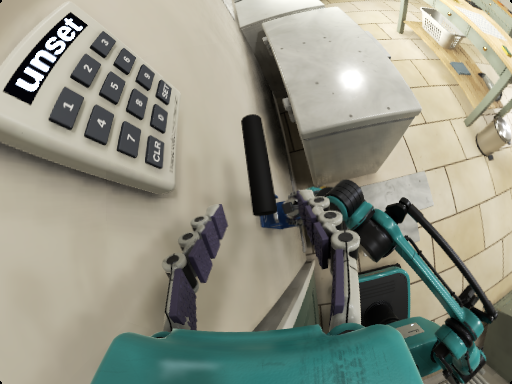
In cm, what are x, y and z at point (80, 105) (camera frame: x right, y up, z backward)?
(-12.2, 6.0, -8.3)

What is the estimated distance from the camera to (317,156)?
0.840 meters

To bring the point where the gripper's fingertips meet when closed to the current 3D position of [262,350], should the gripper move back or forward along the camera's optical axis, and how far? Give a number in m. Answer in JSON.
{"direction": "back", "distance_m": 0.115}

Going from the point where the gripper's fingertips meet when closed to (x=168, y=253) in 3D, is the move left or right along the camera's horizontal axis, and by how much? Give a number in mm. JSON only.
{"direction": "left", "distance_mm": 99}

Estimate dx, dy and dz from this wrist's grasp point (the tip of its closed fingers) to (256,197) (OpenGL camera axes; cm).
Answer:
(-0.3, 1.5, -4.8)

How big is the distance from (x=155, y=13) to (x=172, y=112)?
241 mm

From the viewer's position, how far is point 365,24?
1.525 metres

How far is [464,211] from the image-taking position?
89.2 cm

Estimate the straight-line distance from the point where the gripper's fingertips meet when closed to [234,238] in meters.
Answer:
0.211

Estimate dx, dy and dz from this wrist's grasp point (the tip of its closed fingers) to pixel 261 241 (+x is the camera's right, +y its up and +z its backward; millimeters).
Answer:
(11, -106, -332)

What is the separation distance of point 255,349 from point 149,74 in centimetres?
23.1

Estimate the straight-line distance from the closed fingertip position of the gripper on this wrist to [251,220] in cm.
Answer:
30.2

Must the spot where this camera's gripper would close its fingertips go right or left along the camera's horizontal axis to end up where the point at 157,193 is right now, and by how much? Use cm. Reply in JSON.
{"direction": "left", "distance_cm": 10.6}

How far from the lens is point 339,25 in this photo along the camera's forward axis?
67.8cm

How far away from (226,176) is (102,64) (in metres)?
0.292

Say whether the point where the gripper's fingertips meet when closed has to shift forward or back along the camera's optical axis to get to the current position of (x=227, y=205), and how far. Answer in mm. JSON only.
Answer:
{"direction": "forward", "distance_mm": 200}

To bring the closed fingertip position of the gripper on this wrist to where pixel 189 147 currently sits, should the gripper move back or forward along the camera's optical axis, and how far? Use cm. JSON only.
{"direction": "forward", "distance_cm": 12.1}

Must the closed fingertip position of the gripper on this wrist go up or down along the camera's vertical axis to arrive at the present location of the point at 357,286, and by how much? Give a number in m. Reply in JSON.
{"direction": "down", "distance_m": 0.018}

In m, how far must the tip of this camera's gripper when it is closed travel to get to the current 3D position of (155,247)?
0.114

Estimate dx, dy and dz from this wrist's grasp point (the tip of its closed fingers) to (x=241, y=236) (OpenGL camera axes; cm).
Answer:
(-3.2, -6.8, -22.7)
